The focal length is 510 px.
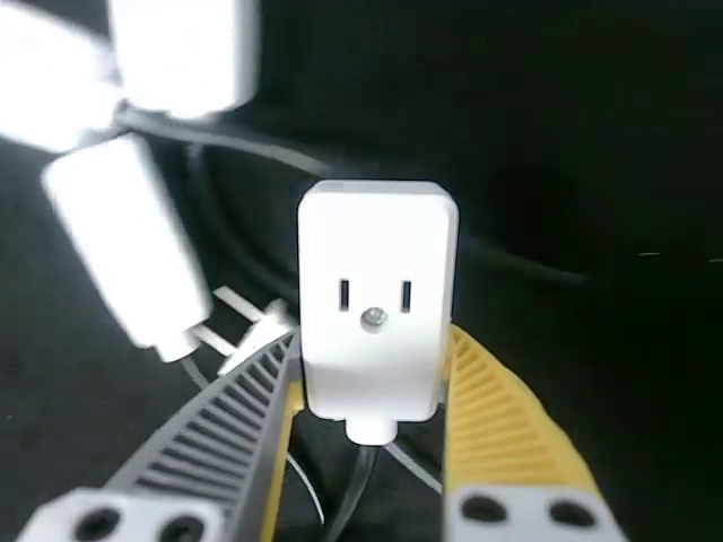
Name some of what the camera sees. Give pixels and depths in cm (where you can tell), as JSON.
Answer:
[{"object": "white two-prong plug", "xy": [262, 335]}, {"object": "white outlet socket", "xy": [377, 295], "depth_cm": 10.2}]

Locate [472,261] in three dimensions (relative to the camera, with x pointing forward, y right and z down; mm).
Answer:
(143, 34, -1)

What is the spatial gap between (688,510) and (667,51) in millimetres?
127

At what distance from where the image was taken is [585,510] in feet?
0.236

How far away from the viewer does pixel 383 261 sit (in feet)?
0.327

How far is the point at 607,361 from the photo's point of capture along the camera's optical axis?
14.3 cm

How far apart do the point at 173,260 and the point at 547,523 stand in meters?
0.101

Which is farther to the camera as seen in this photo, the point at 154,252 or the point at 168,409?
the point at 168,409

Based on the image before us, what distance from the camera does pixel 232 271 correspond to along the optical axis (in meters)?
0.152

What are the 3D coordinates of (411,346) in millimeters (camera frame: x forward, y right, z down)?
(105, 13, 17)

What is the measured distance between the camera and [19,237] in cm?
15.9

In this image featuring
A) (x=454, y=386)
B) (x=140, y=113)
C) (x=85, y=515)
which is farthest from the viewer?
(x=140, y=113)

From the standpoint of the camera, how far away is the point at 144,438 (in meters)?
0.167

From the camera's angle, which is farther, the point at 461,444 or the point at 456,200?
the point at 456,200

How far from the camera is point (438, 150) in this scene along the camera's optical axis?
0.138 meters

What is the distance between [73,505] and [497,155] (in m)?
0.119

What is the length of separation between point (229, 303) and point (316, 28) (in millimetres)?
81

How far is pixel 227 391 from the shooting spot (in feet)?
0.332
